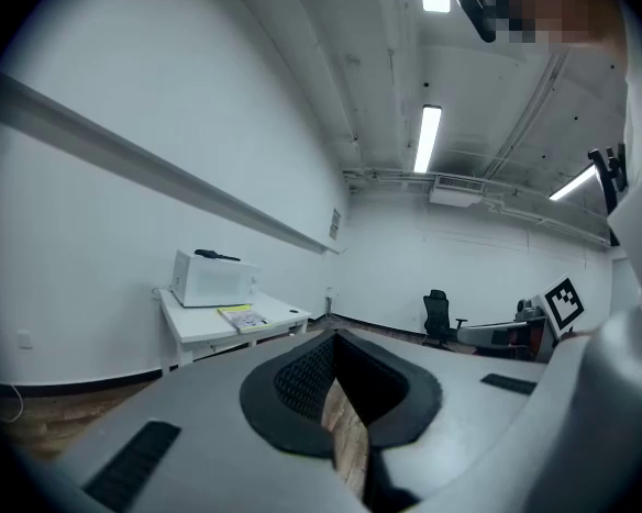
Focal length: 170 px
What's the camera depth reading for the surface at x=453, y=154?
2.05 m
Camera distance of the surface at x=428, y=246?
3.04 m
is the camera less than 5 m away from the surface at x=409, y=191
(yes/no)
Yes
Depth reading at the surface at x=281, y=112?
1.34 m
